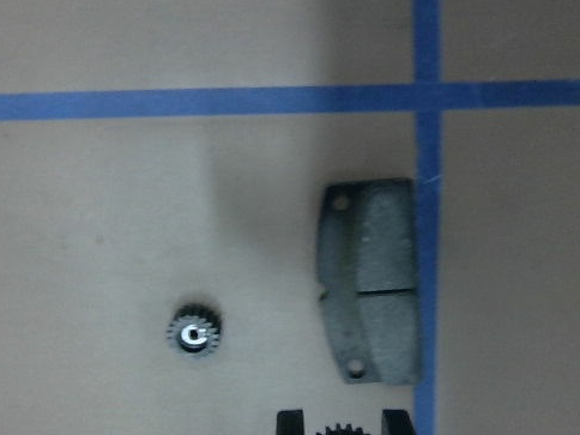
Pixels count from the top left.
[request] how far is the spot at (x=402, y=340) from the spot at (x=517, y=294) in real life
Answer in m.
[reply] 0.053 meters
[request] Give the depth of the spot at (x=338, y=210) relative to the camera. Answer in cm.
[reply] Looks like 22.1 centimeters.
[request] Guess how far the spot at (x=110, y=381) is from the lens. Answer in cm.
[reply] It's roughly 24.4 centimeters from the lens.
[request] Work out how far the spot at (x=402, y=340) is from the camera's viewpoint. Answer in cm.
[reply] 22.7 centimeters.
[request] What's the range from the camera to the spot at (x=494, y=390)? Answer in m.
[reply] Roughly 0.244 meters from the viewpoint.
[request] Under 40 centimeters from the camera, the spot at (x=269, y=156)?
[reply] Yes
